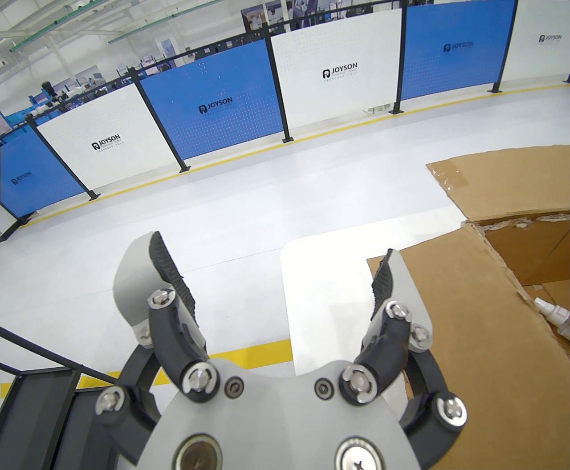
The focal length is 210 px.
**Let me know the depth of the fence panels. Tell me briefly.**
2.46 m.

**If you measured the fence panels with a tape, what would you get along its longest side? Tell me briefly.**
1.40 m end to end.

